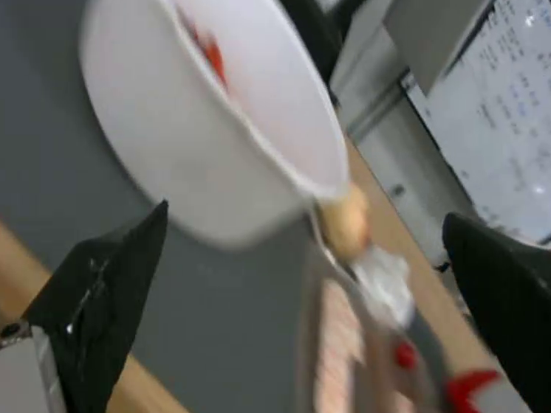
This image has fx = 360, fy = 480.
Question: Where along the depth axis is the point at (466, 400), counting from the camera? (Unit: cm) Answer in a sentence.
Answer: The distance between the lens and the point at (466, 400) is 49.6 centimeters.

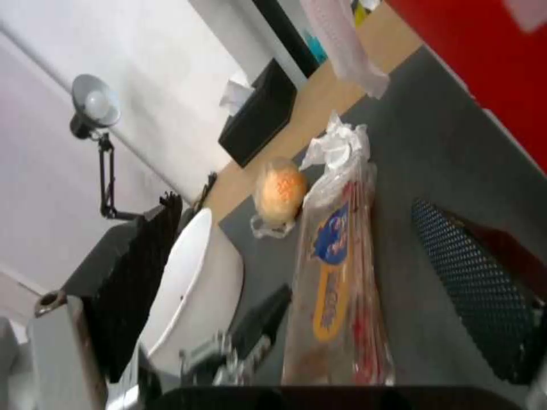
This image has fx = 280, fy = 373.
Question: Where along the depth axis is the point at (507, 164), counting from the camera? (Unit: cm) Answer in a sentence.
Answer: The distance between the lens and the point at (507, 164) is 23.1 centimeters.

